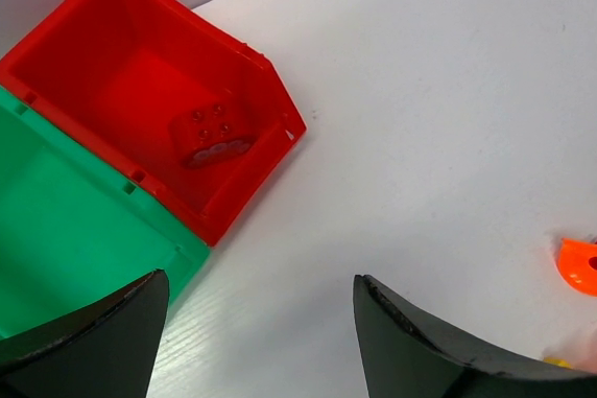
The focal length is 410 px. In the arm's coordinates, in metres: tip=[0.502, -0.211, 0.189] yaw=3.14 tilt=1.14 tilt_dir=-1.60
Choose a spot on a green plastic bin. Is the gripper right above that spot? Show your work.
Green plastic bin: pixel (48, 230)
Going straight down, the gripper lands at: (258, 312)
Offset right in the picture: about -0.166 m
Offset up in the picture: about 0.060 m
Picture right, in the arm's axes = (cos(yaw), sin(yaw)) = (cos(3.14), sin(3.14)) = (-1.000, 0.002)
Picture up, in the arm's axes = (-sin(yaw), cos(yaw)) = (-0.002, -1.000)
Move = offset right * picture right + offset up * picture up = -0.166 * (-1.000, 0.002) + 0.060 * (-0.002, -1.000) = (0.166, -0.060) m
Target = tip + move = (0.502, -0.211) + (0.166, -0.060) = (0.668, -0.271) m
Length of the move = sqrt(0.166^2 + (-0.060)^2) = 0.177 m
Lined up (within 0.02 m)? 0.177 >= 0.02, so no
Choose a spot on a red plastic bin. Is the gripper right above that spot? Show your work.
Red plastic bin: pixel (166, 96)
Going straight down, the gripper lands at: (258, 312)
Offset right in the picture: about -0.081 m
Offset up in the picture: about 0.179 m
Picture right, in the arm's axes = (cos(yaw), sin(yaw)) = (cos(3.14), sin(3.14)) = (-1.000, 0.002)
Picture up, in the arm's axes = (-sin(yaw), cos(yaw)) = (-0.002, -1.000)
Move = offset right * picture right + offset up * picture up = -0.081 * (-1.000, 0.002) + 0.179 * (-0.002, -1.000) = (0.081, -0.179) m
Target = tip + move = (0.502, -0.211) + (0.081, -0.179) = (0.583, -0.390) m
Length of the move = sqrt(0.081^2 + (-0.179)^2) = 0.196 m
Lined up (within 0.02 m)? 0.196 >= 0.02, so no
